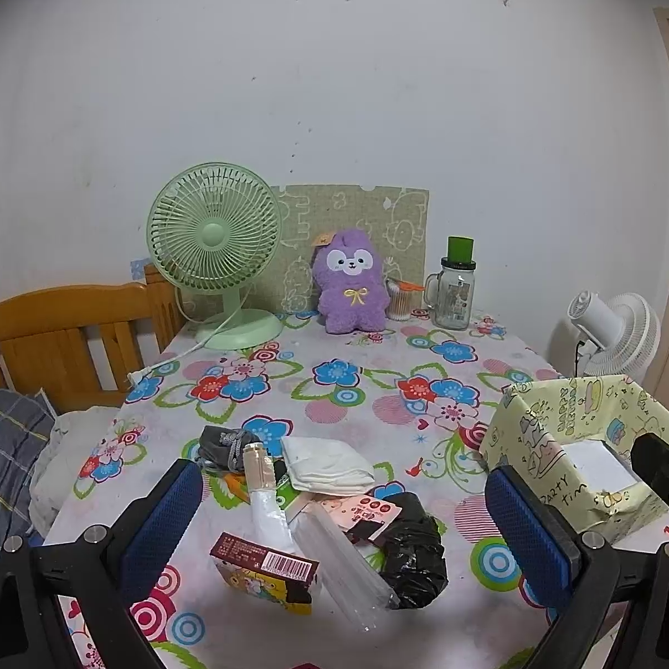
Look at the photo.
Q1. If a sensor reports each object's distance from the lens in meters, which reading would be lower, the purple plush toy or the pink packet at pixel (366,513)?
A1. the pink packet

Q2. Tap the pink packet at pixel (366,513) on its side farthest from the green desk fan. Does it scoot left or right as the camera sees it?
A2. left

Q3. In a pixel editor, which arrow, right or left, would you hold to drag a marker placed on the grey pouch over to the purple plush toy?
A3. right

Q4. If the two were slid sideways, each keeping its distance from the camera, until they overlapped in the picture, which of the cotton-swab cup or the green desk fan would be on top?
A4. the green desk fan

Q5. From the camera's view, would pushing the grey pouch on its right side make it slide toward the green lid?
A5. no

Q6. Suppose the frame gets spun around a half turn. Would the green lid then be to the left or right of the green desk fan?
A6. left

